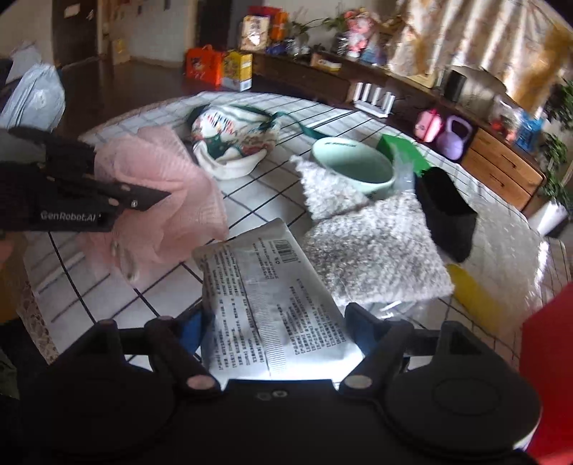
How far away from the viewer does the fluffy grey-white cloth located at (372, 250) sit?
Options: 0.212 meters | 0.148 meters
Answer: 0.212 meters
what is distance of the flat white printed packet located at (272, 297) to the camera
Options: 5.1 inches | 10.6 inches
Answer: 5.1 inches
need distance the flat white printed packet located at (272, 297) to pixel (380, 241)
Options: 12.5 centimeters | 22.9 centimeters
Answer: 12.5 centimeters
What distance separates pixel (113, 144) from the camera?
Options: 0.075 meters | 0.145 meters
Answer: 0.145 meters
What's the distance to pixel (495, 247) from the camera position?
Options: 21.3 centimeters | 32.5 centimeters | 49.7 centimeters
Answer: 21.3 centimeters
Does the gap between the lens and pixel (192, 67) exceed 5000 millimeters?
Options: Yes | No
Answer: No
